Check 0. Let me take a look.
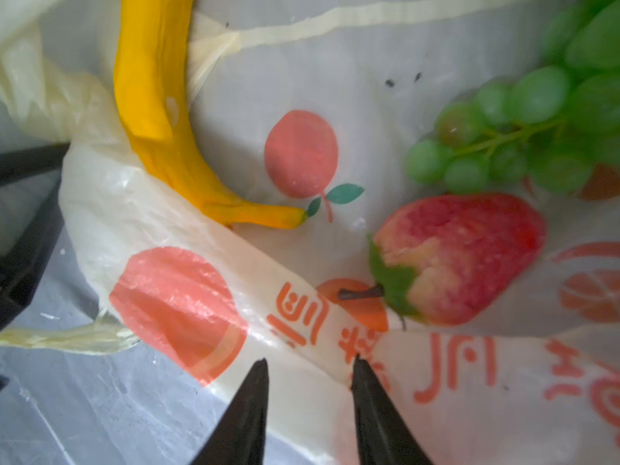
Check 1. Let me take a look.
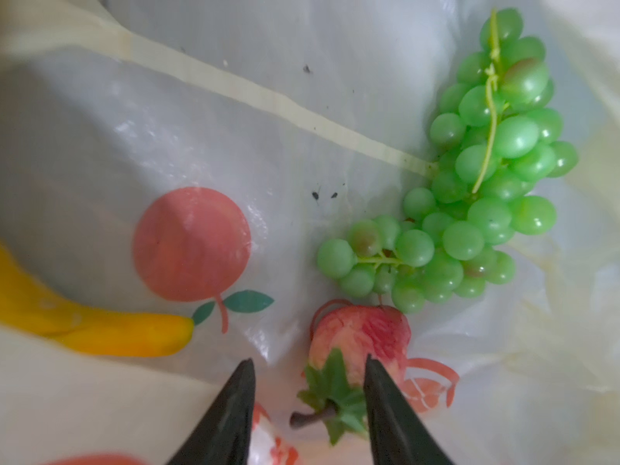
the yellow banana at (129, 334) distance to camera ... 9.0cm
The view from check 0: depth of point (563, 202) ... 11.6cm
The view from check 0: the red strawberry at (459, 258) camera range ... 9.5cm
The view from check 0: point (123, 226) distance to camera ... 11.6cm
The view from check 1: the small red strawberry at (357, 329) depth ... 12.6cm
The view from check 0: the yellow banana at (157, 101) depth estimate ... 12.5cm
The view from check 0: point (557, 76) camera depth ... 9.5cm
